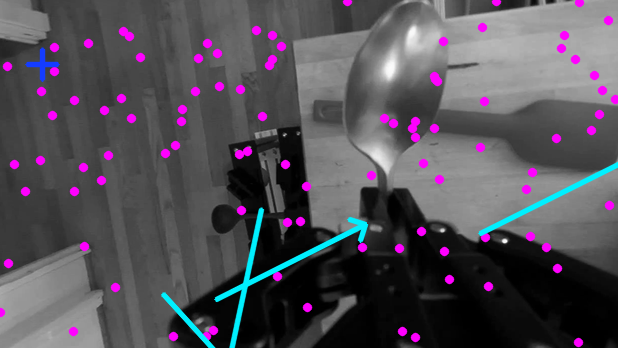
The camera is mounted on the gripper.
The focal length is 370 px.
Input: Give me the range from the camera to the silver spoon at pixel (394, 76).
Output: about 0.14 metres
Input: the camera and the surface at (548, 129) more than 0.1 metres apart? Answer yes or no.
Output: yes
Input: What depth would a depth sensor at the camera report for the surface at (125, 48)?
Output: about 1.36 metres
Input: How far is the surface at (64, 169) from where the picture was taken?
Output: about 1.51 metres
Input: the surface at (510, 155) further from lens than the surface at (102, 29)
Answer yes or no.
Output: no
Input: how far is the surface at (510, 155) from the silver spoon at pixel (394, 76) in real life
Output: about 0.23 metres
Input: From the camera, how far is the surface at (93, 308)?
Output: about 1.52 metres
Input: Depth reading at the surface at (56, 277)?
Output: about 1.42 metres
